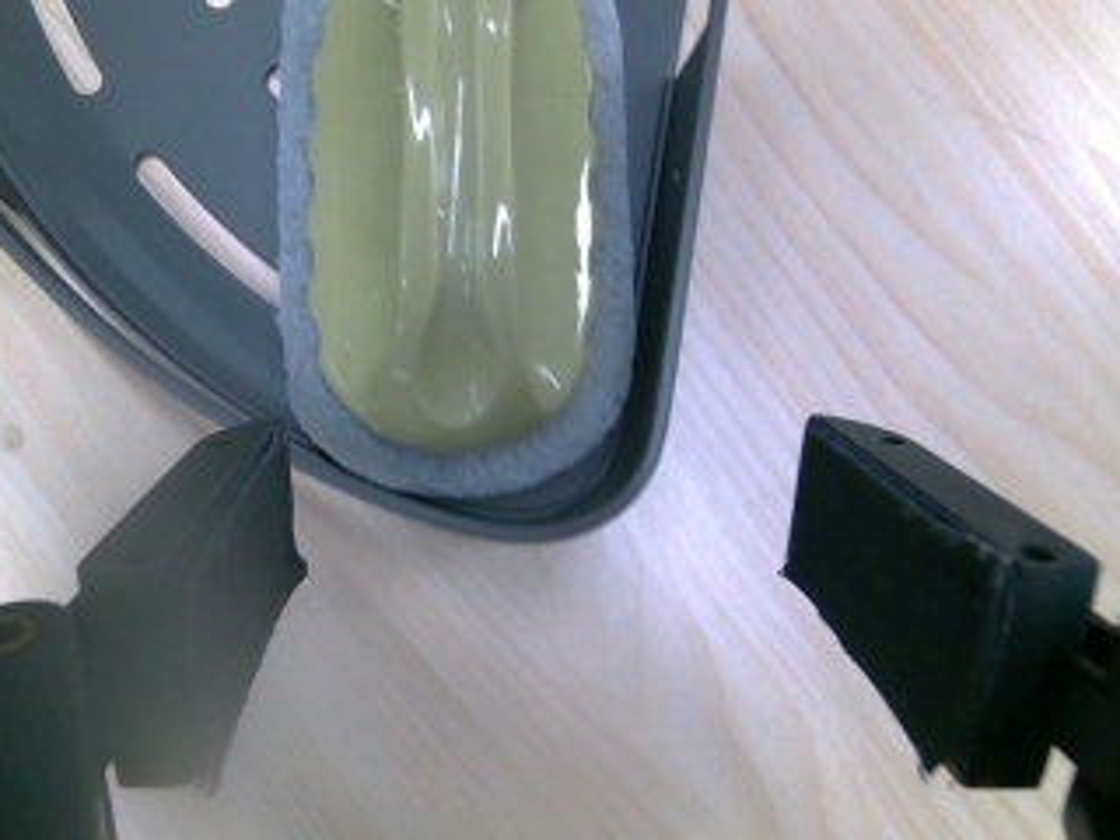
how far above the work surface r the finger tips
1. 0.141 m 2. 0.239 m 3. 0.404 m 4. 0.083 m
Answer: 4. 0.083 m
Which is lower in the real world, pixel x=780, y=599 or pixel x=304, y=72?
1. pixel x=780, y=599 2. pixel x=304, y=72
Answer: 1. pixel x=780, y=599
